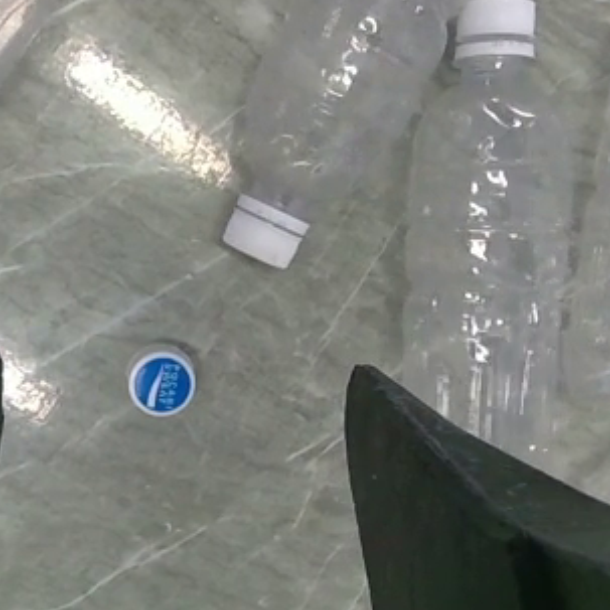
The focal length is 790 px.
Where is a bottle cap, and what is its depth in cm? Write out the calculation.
Pixel: (498, 25)
Edge pixels: (458, 28), (534, 28)
Span in the image = 534 - 458 = 76 px
Actual span ≈ 3.1 cm
Depth = focal length × actual span / span in the image = 790 × 3.1 / 76 = 32.2 cm
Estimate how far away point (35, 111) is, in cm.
33.8
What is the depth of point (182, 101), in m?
0.344
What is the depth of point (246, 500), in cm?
37.1
